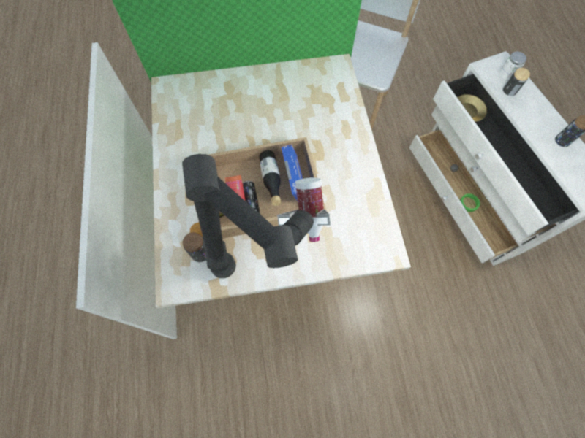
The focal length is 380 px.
Q: Seen from the camera, which is farther off, the point at 317,54 or the jar at 194,247?
A: Measured from the camera, the farther of the point at 317,54 and the jar at 194,247 is the point at 317,54.
Q: Of the box at 292,167 and the point at 188,161, which one is farther from the camera?
A: In this photo, of the point at 188,161 and the box at 292,167, the more distant one is the box at 292,167.
Q: How much distance lies between the jar at 194,247 and the box at 292,167, point to point? Answer in meters. A rough figure will do.
A: In the real scene, the jar at 194,247 and the box at 292,167 are separated by 0.4 metres, point to point.
Q: I'm trying to figure out if the point at 191,235 or the point at 263,197 is closer to the camera. Which?
A: Out of the point at 191,235 and the point at 263,197, closest to the camera is the point at 191,235.
Q: Verify: the point at 309,116 has smaller depth from the camera than the bottle at 270,175. Return a boolean.
A: False
